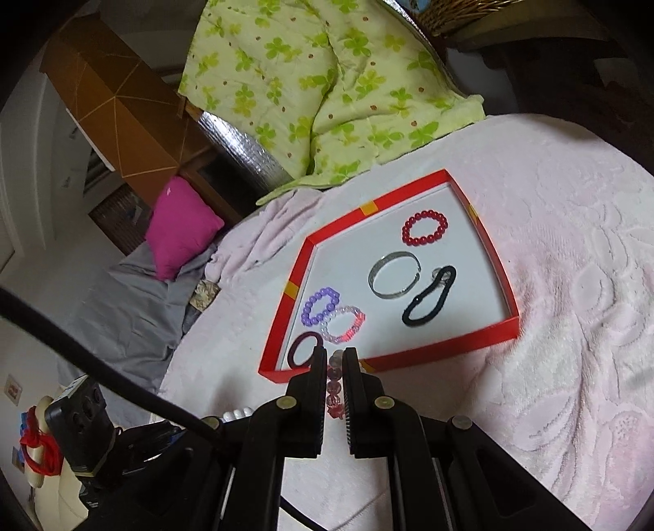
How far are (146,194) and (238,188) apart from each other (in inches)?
20.09

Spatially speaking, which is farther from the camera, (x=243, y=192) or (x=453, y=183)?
(x=243, y=192)

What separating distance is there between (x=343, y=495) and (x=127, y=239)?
4.976 metres

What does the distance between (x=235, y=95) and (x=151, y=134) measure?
411mm

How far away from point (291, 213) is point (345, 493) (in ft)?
2.017

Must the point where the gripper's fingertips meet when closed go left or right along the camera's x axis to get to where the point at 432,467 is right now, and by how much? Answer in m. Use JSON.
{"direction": "right", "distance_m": 0.026}

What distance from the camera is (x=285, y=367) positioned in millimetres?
286

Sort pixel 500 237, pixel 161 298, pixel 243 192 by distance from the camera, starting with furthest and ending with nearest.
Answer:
pixel 243 192, pixel 161 298, pixel 500 237

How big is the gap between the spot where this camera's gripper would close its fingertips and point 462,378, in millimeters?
108

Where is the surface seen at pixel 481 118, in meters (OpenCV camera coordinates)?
(0.367, -0.415, 0.427)

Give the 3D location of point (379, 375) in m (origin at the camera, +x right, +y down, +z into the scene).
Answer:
(0.042, 0.077, 0.211)

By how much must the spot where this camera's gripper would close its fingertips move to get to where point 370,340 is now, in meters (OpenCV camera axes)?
(0.037, 0.014, 0.110)

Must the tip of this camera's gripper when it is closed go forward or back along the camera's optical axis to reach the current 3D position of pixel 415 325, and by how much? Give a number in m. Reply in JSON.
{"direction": "forward", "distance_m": 0.087}

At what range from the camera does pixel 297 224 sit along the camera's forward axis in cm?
64.2

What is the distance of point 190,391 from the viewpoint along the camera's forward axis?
43.1cm

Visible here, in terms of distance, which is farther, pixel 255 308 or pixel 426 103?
pixel 426 103

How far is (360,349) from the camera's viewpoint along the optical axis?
240 millimetres

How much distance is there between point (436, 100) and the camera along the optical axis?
0.568m

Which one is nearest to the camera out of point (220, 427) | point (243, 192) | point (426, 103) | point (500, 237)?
point (220, 427)

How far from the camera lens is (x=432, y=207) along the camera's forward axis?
0.309 meters

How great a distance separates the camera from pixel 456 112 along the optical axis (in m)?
0.455

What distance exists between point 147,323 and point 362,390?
0.946 metres

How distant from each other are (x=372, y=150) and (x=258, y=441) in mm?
754

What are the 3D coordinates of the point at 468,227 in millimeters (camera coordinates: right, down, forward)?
(155, -69, 249)

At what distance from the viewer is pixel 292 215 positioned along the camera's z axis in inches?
24.78

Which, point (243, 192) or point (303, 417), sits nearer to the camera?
point (303, 417)

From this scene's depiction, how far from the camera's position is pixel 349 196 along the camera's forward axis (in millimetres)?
556
